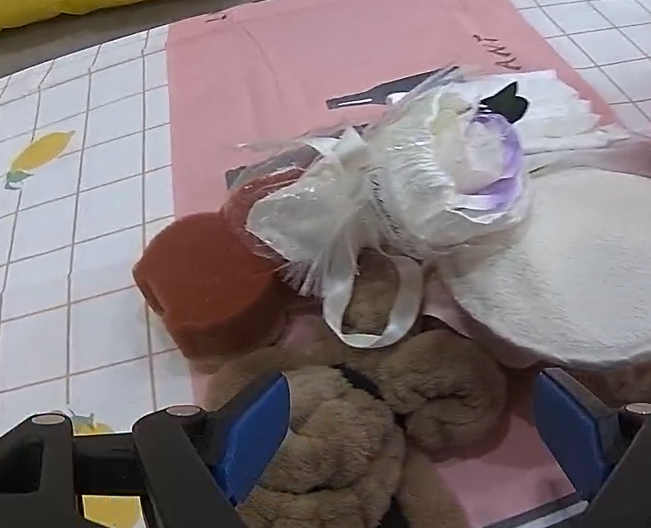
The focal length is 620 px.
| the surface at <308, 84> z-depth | 0.438 m |
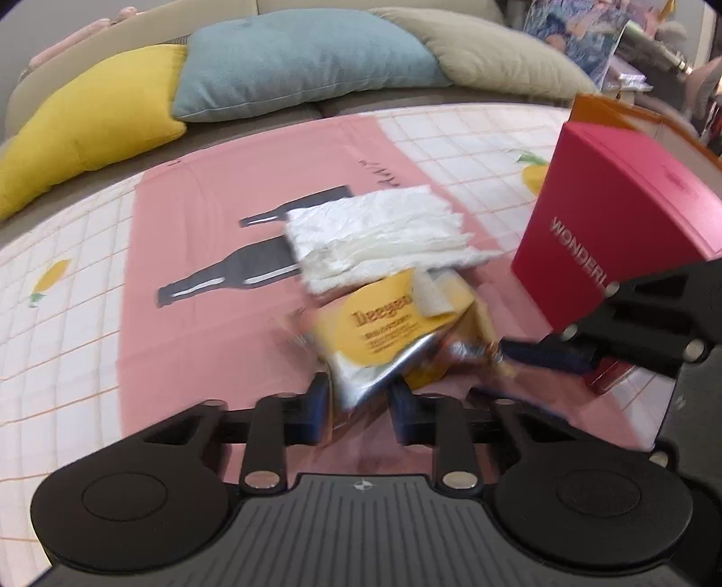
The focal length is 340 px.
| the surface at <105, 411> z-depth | 0.163 m |
